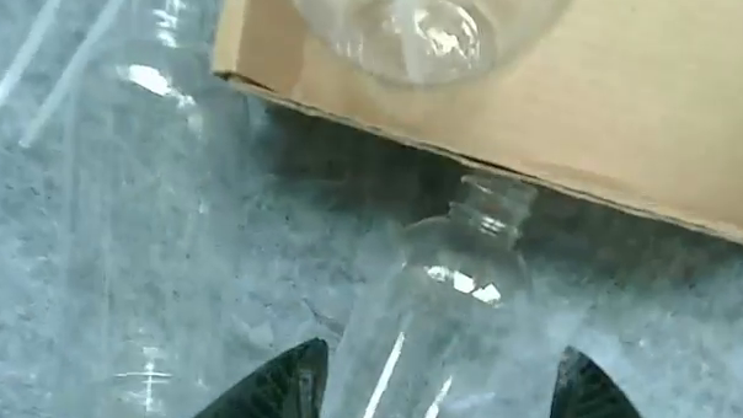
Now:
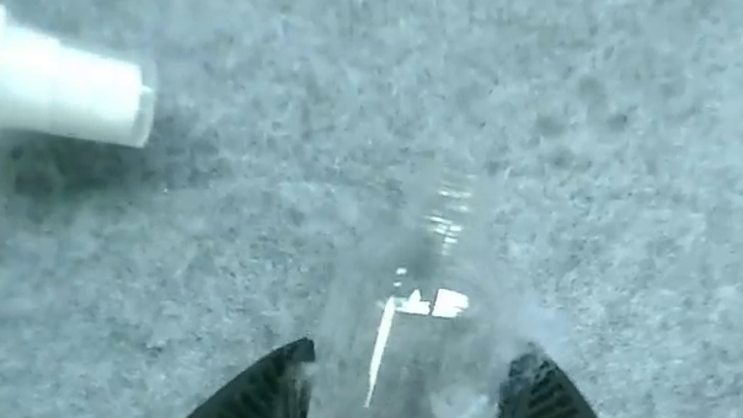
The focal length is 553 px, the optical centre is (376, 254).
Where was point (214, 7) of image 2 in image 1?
out of view
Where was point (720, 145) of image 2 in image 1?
out of view
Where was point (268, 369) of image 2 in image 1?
on the gripper
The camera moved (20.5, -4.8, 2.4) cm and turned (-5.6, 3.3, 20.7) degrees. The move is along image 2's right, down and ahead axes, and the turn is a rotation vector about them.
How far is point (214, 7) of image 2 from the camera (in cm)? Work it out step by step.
In image 1: out of view, so can't triangulate
Depth ≈ 12.1 cm
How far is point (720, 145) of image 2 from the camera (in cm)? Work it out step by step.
In image 1: out of view, so can't triangulate
Depth ≈ 13.5 cm
